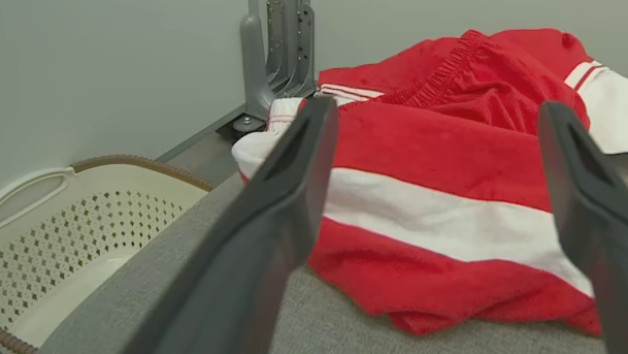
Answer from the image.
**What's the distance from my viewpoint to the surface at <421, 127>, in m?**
Depth: 0.271 m.

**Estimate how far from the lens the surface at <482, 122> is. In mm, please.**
That's 297 mm.

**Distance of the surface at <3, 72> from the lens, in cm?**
Roughly 58.7 cm.

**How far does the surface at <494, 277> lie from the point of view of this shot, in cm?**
The camera is 23.7 cm from the surface at <494, 277>.

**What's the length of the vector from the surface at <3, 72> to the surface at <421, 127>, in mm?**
About 505 mm.

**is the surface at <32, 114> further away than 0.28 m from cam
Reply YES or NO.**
YES

